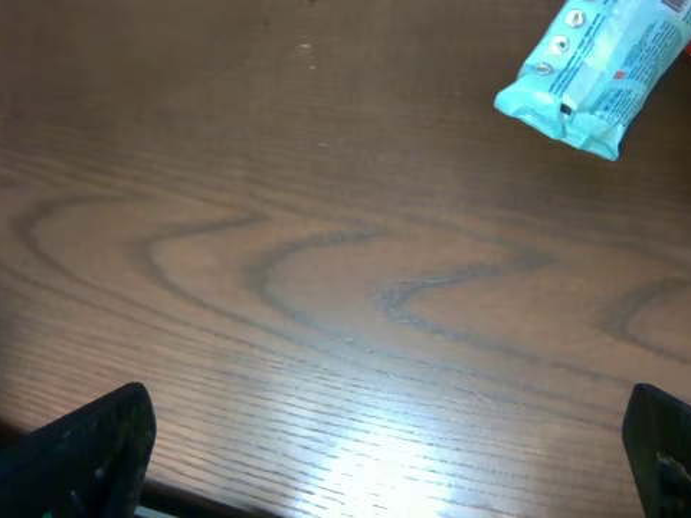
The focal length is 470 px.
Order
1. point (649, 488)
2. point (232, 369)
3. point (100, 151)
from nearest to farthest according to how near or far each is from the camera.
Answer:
1. point (649, 488)
2. point (232, 369)
3. point (100, 151)

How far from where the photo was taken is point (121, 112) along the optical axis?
38.0 cm

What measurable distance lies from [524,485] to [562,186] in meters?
0.186

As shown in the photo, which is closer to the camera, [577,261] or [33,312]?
[577,261]

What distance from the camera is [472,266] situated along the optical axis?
0.967 feet

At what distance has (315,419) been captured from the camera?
1.032ft

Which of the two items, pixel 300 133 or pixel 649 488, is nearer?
pixel 649 488

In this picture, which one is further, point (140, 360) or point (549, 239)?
point (140, 360)

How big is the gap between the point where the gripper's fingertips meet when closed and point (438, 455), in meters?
0.221

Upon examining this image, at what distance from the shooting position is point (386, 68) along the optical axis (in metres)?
0.323

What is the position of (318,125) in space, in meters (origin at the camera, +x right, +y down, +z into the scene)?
(-0.018, -0.094, 0.333)

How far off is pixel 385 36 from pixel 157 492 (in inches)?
14.21

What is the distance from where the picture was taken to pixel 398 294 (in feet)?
1.006

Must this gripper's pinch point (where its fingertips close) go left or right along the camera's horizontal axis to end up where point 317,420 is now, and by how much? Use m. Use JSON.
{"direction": "left", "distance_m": 0.026}

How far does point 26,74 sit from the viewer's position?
0.409 m

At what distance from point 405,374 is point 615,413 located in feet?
0.419

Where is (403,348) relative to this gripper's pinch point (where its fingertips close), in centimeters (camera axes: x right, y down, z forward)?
(3.1, 2.4, 20.8)

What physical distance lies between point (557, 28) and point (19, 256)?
0.432 metres

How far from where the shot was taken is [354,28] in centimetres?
33.2

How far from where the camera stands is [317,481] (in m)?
0.311

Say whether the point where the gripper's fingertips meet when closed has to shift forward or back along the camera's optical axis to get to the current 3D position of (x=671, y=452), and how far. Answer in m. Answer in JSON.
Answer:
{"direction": "back", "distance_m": 0.020}

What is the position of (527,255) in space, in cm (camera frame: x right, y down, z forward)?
(11.5, -0.2, 28.6)

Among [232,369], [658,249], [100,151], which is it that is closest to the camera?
[658,249]

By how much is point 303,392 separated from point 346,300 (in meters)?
0.069

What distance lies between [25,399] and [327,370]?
247mm

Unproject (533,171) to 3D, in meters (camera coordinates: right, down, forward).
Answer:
(0.120, -0.056, 0.289)

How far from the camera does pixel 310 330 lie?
0.321 m
